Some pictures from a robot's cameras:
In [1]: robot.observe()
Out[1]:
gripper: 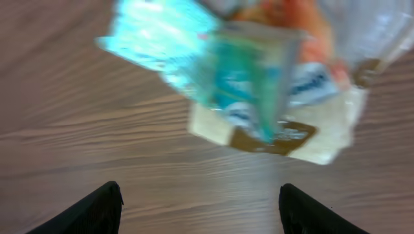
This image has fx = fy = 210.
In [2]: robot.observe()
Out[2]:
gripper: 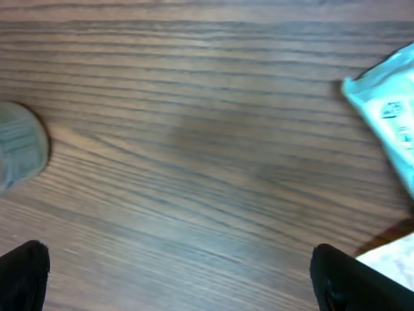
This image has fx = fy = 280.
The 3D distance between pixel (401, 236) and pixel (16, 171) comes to 26.8 centimetres.
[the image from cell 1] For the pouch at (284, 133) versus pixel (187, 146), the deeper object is pixel (187, 146).
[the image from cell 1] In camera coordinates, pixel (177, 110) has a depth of 23.3 centimetres.
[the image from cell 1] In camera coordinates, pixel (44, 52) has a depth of 23.3 centimetres.
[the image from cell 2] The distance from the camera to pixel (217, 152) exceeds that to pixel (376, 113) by 4.1 centimetres.
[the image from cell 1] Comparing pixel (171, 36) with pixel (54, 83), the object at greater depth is pixel (54, 83).
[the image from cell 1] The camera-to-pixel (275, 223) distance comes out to 28.7 centimetres.
